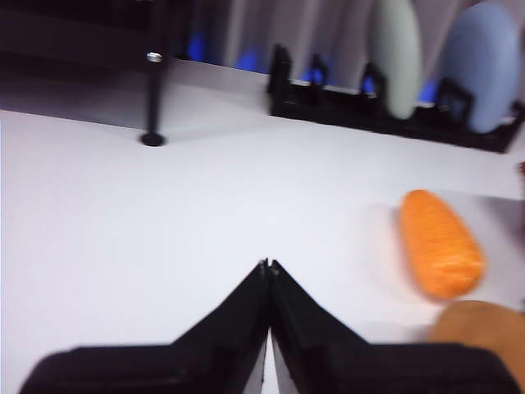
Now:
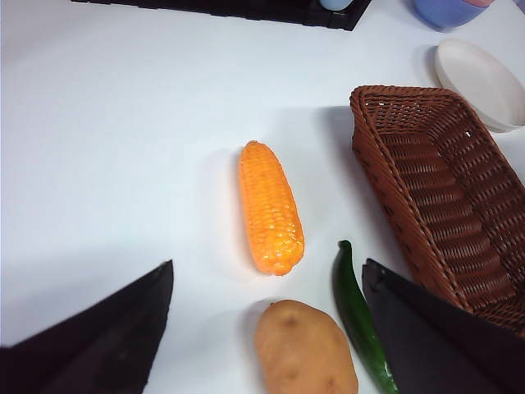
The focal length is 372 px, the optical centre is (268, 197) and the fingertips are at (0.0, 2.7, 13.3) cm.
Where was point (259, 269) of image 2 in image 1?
[428, 291]
